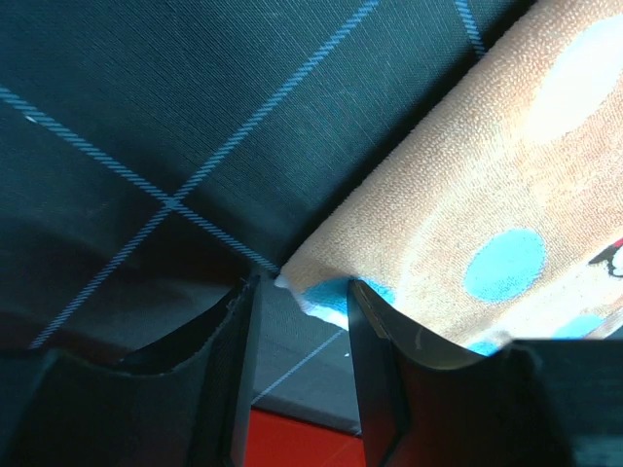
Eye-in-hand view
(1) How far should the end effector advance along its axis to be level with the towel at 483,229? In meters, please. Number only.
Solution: 0.025
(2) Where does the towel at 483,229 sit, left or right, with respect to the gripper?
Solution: right
